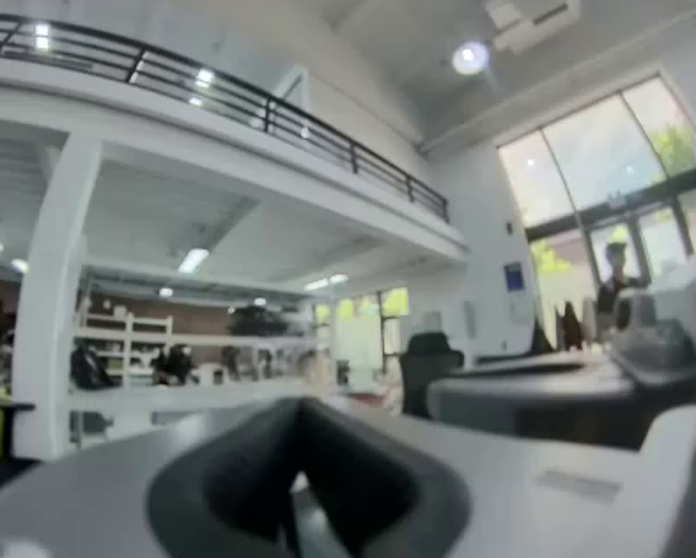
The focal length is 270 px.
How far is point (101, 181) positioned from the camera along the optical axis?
5.728ft

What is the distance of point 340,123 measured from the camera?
11.591 ft

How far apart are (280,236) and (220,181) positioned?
175.6 centimetres

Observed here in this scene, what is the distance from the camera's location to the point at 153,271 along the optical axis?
1341mm

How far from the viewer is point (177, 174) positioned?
5.271ft

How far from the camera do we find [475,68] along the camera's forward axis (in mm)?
3385

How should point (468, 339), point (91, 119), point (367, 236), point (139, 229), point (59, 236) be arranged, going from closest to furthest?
point (59, 236)
point (91, 119)
point (139, 229)
point (367, 236)
point (468, 339)

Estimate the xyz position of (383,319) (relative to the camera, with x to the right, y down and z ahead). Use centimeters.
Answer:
(82.2, 93.6, 618.2)

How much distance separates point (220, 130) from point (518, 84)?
5040 mm

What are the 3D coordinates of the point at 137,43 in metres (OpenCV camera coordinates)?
(-1.757, -2.109, 1.388)

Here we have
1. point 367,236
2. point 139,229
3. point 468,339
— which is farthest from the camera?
point 468,339

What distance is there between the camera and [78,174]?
3.270ft

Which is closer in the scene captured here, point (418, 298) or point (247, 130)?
point (247, 130)

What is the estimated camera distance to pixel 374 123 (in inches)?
166.07

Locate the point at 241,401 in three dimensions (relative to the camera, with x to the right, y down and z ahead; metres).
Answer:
(-0.678, 0.824, 1.592)

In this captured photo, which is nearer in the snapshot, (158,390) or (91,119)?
(91,119)

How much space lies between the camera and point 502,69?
12.714 feet

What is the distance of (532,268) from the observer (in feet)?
13.441

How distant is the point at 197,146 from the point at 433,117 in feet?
17.404

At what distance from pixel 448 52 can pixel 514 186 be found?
2677 millimetres

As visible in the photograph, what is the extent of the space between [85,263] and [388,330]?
5683mm

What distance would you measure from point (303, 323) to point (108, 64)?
8.905ft

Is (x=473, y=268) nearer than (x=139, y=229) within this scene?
No
